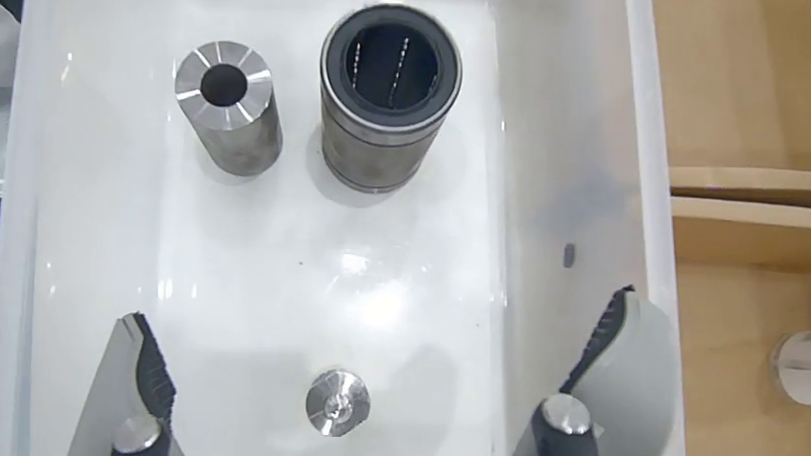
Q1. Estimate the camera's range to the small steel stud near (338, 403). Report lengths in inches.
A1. 6.7 in.

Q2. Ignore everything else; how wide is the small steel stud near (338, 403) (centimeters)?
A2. 2.5 cm wide.

